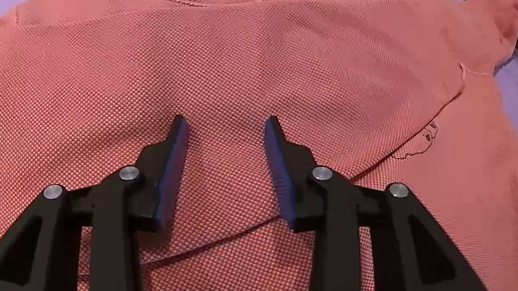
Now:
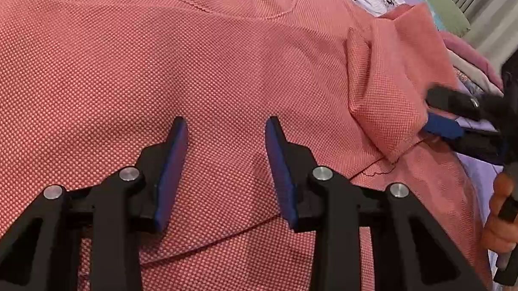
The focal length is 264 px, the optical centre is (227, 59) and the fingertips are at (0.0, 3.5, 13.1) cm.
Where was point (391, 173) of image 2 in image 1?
[426, 152]
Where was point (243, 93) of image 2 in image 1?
[238, 83]
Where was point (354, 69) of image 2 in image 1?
[374, 37]
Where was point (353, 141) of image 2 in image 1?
[377, 120]
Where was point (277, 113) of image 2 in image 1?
[280, 101]
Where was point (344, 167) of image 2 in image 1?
[366, 152]
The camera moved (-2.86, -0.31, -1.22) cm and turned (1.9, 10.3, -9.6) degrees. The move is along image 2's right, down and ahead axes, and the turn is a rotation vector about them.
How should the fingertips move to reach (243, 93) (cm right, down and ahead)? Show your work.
Match in image 1: (238, 83)
Lens distortion: small
With the camera's turn undone = (238, 83) rotated by (-1.9, -10.3, 9.6) degrees = (185, 90)
Shift in x = 185 − 243 = -58 px
Pixels from centre = 185 − 227 = -42 px
Depth = (focal length × move right − pixels from centre × move ahead) ÷ shift = (264 × (-2.86) − (-42) × (-1.22)) ÷ (-58) = (-755.04 − 51.24) ÷ (-58) = -806.28 ÷ (-58) = 13.9 cm
Right of the camera = (x − centre x) × depth ÷ focal length = (243 − 227) × 13.9 ÷ 264 = 0.8 cm
Down from the camera = (y − centre y) × depth ÷ focal length = (93 − 59) × 13.9 ÷ 264 = 1.8 cm
Offset = (right, down, depth) − fingertips = (0.8, 1.8, 13.9) − (0.0, 3.5, 13.1) = (0.8, -1.7, 0.8) cm
Would closing now pinch that exact spot? maybe
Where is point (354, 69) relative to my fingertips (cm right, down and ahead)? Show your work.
Match in image 1: (374, 37)
Lens distortion: too large to triangulate
Depth ≈ 18.7 cm
Right of the camera ≈ 9.8 cm
Down from the camera ≈ 0.8 cm
Offset = (right, down, depth) − fingertips = (9.8, 0.8, 18.7) − (0.0, 3.5, 13.1) = (9.8, -2.7, 5.6) cm
Would closing now pinch that exact spot? no
